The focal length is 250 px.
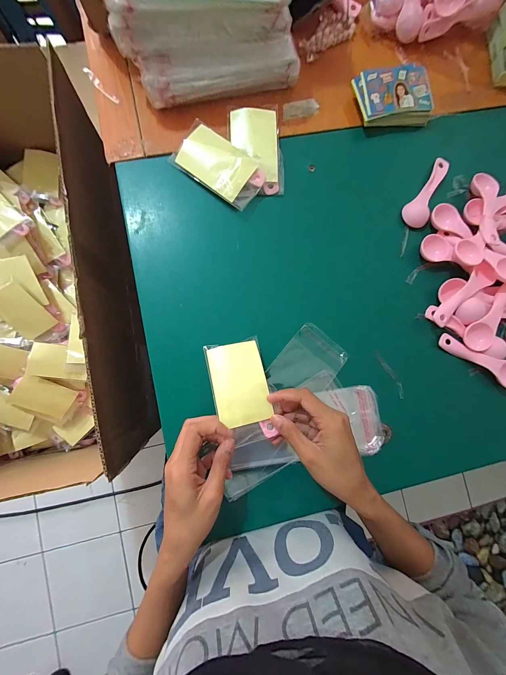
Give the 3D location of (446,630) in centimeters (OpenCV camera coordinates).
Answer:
(13.9, 21.1, 18.1)

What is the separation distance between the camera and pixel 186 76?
0.30 meters

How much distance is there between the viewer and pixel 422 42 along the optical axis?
357mm

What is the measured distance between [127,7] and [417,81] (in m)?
0.36

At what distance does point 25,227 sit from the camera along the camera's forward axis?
1.468ft

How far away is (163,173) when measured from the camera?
0.32m

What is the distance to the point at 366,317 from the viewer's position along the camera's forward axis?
36.4 cm

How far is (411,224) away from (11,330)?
2.208ft

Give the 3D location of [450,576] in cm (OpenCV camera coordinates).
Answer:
(20.1, 24.3, 25.6)

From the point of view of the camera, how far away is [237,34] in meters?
0.28

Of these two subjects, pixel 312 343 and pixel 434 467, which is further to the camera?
pixel 434 467

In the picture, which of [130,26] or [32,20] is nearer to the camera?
[130,26]

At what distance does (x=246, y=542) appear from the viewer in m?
0.28

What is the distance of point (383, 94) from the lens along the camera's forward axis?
13.12 inches

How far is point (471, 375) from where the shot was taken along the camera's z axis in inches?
12.87

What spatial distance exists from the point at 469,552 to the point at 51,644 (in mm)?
1656

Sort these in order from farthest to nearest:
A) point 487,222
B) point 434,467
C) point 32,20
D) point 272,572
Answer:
point 32,20, point 434,467, point 487,222, point 272,572

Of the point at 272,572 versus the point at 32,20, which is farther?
the point at 32,20

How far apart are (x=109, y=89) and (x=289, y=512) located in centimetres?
59.0

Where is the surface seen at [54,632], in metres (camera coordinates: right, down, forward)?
(-0.733, 1.086, 0.927)

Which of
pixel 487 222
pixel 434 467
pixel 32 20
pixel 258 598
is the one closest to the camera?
pixel 258 598

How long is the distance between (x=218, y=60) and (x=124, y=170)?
0.569 ft

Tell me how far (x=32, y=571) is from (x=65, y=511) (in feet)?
0.70
